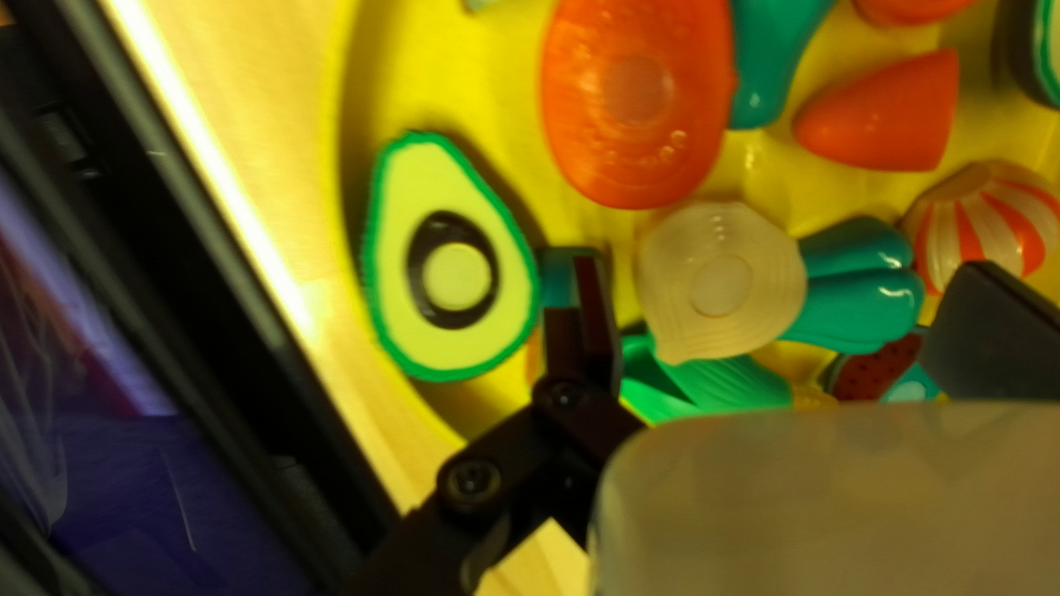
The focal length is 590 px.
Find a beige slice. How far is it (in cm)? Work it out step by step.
Location: (724, 277)
Opposite edges: (640, 301), (798, 253)
Size in the image = sqrt((798 - 640)^2 + (301 - 253)^2) = 165 px
True size ≈ 4.8 cm
Depth = focal length * true size / size in the image = 590 * 4.8 / 165 = 17.2 cm
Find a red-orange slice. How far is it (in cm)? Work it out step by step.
Location: (635, 100)
Opposite edges: (542, 104), (729, 104)
Size in the image = 729 - 542 = 187 px
True size ≈ 4.5 cm
Depth = focal length * true size / size in the image = 590 * 4.5 / 187 = 14.2 cm
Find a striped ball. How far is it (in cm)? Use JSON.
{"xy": [978, 227], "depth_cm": 18.5}
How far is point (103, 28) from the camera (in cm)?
14.3
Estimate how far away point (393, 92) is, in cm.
15.4
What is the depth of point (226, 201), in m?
0.165
